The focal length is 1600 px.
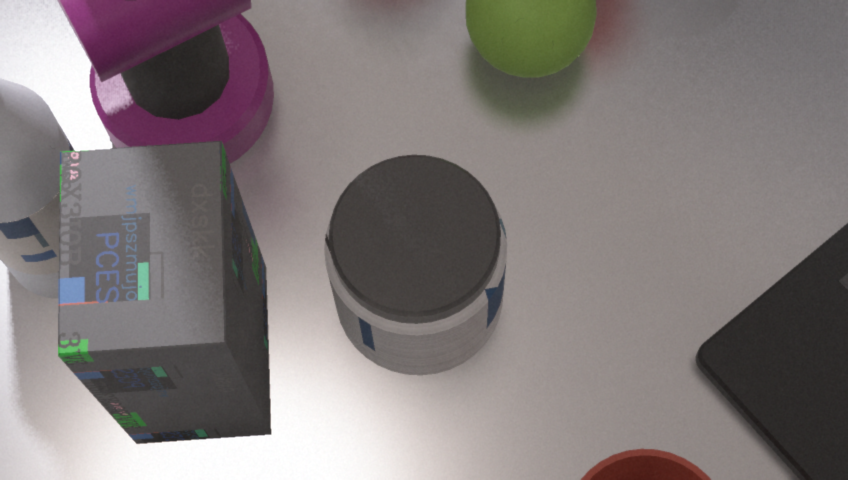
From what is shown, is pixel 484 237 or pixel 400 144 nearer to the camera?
pixel 484 237

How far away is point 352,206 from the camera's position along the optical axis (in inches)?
29.17

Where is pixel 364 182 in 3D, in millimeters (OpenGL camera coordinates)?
(-28, 27, -745)

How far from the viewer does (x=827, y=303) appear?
81.2 cm

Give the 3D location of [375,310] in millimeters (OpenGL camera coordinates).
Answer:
(-22, -32, -730)

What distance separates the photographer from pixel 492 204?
0.741m

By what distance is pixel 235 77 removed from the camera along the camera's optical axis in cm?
83.5

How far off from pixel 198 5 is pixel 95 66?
0.176ft

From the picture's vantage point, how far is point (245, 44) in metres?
0.841

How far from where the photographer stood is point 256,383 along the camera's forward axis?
75.0 centimetres

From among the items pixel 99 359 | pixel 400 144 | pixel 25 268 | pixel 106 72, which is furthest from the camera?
pixel 400 144

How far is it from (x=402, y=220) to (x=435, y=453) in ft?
0.437

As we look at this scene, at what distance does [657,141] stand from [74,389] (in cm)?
33.1

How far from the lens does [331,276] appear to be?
0.750 m

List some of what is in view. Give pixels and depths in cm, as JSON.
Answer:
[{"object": "jar", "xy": [416, 264], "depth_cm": 73.1}]

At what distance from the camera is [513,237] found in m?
0.839

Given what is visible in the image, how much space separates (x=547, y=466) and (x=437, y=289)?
0.421ft

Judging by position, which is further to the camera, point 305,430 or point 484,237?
point 305,430
